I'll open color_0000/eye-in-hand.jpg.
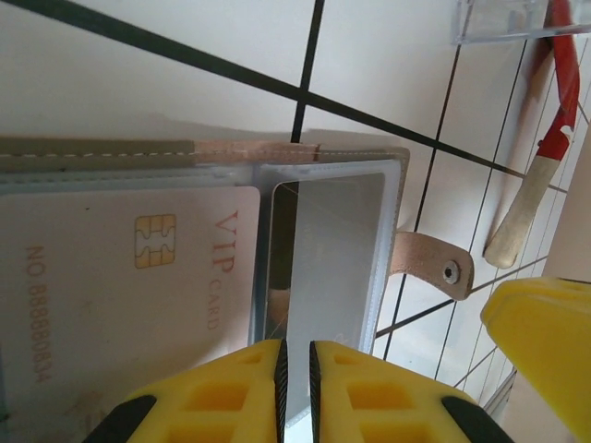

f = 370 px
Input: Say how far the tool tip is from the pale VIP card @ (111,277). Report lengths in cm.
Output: 5
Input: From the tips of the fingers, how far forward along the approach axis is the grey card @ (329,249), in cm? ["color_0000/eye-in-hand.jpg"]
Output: 4
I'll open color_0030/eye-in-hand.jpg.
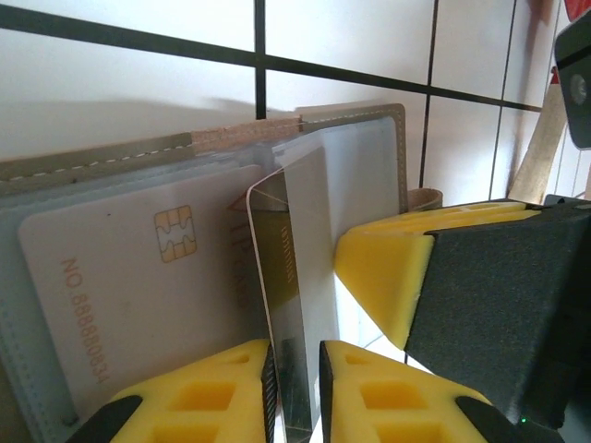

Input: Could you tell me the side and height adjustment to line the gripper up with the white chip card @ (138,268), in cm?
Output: left by 3, then up by 3
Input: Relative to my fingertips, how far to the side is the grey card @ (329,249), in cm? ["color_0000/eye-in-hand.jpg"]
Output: right by 1
